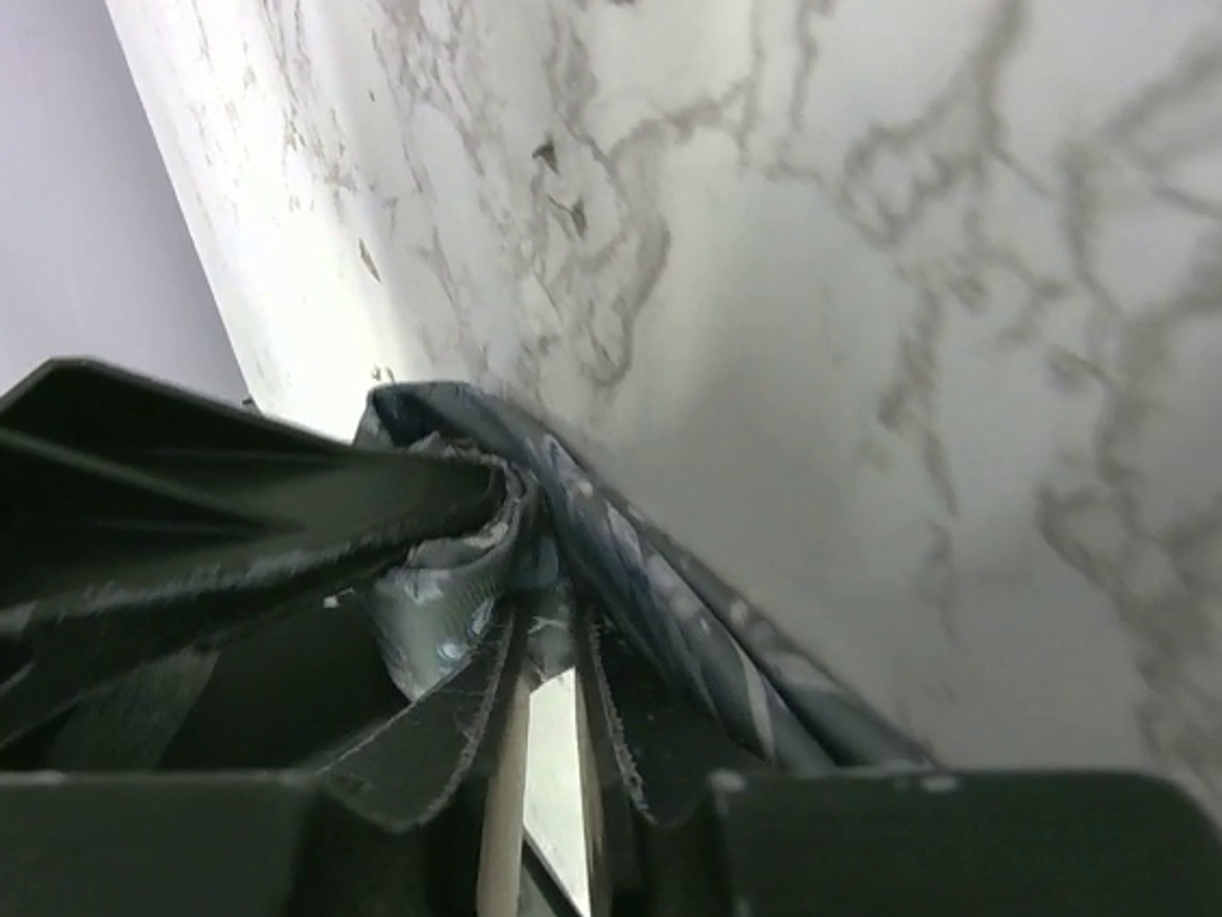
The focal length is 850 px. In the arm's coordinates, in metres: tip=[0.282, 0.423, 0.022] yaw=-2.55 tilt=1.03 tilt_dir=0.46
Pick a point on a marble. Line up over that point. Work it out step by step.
Marble: at (872, 271)
Where the gripper would land: (551, 619)
Offset right in the image ≈ 0.041 m
Offset up in the image ≈ 0.083 m
Image right, in the arm's axes = (cos(yaw), sin(yaw)) = (cos(-2.55), sin(-2.55)) = (-0.830, -0.558)
Image up, in the arm's axes = (-sin(yaw), cos(yaw)) = (0.558, -0.830)
Move = offset right · image right + offset up · image up = 0.041 · (-0.830, -0.558) + 0.083 · (0.558, -0.830) = (0.012, -0.092) m
Goal = tip + move = (0.282, 0.423) + (0.012, -0.092) = (0.294, 0.331) m
Length of the move = √(0.012² + (-0.092)²) = 0.093 m
Lined up before the move (within 0.02 m)? 0.093 ≥ 0.02, so no
